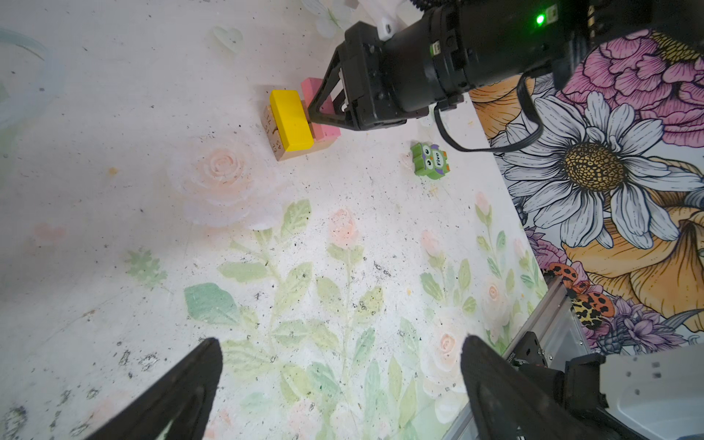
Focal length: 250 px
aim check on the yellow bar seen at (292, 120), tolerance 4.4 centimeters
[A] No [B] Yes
A

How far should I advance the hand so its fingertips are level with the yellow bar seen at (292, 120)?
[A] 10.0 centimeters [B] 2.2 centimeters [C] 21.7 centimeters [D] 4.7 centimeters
C

